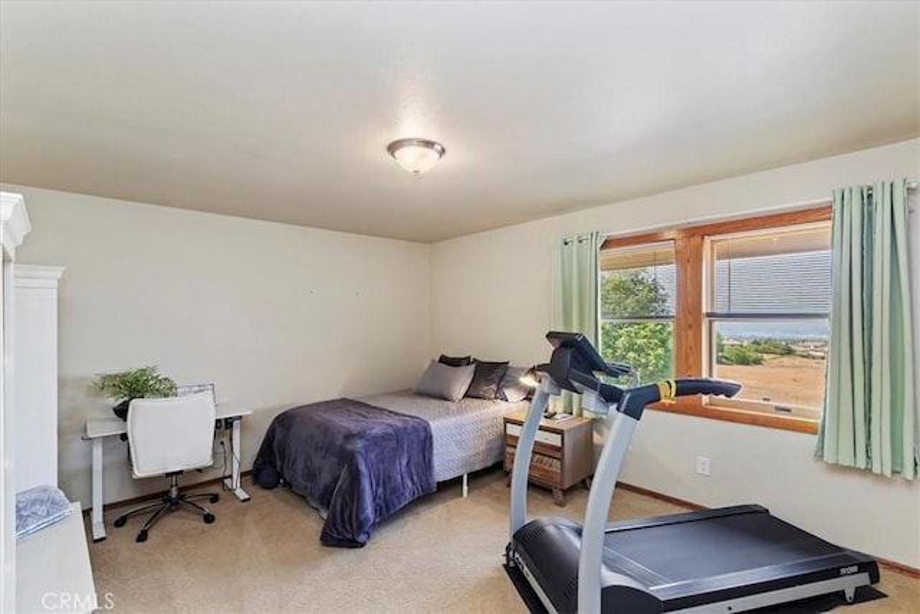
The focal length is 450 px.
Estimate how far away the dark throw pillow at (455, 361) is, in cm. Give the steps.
Endpoints: (437, 360), (473, 362)
True size ≈ 37.4 cm
Apparent size = sqrt((473 - 437)^2 + (362 - 360)^2) = 36 px
Distance from the camera = focal length * true size / apparent size = 450 * 37.4 / 36 = 467.5 cm
